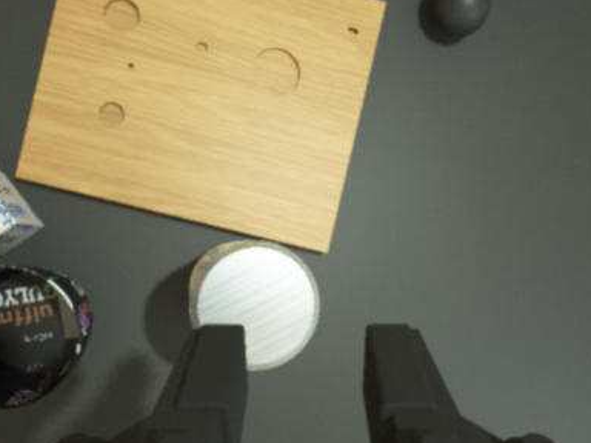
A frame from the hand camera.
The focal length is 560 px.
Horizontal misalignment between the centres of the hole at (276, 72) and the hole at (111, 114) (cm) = 11.3
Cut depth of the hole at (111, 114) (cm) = 0.6
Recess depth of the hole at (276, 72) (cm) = 0.5
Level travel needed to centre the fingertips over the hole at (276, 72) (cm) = 14.7
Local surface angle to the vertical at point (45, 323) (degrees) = 90
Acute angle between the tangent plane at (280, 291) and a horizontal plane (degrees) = 0
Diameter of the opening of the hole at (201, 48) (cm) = 0.8
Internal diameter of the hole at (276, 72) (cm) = 3.3
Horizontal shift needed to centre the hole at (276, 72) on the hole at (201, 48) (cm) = 5.2
